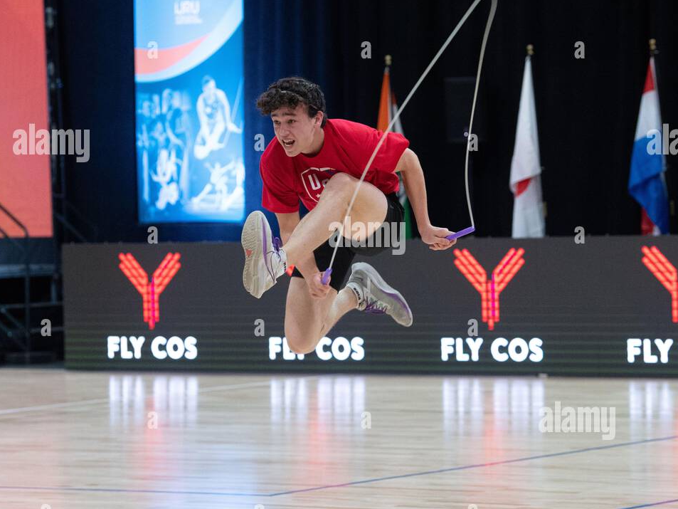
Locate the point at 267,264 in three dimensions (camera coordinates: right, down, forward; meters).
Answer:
(-0.23, 0.03, 4.26)

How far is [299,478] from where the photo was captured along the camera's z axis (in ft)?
20.1

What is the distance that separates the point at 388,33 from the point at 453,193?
1645 millimetres

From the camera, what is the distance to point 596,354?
32.7 feet

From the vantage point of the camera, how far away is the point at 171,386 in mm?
10113

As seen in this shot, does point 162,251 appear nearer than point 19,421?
No

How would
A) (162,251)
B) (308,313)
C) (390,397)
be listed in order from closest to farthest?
(308,313) → (390,397) → (162,251)

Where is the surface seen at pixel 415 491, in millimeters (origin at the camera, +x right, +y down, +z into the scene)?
(334, 1039, 5745)

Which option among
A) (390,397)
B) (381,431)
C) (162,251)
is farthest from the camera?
(162,251)

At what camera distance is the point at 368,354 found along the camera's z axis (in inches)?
414

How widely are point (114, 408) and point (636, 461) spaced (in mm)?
3908

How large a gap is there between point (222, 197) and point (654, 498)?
25.4ft

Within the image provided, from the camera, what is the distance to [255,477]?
6178 mm

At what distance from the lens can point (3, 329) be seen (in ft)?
41.4

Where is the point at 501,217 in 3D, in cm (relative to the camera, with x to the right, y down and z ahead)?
(148, -34, 1198)

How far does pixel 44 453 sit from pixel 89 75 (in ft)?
24.0

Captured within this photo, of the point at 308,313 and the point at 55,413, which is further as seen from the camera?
the point at 55,413

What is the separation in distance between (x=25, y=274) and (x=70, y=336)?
1.27 metres

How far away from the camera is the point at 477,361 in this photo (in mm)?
10244

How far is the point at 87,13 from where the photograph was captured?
45.0 feet

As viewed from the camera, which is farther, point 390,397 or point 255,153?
point 255,153

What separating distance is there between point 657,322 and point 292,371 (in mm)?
2951

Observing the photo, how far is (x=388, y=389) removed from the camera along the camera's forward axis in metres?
9.66
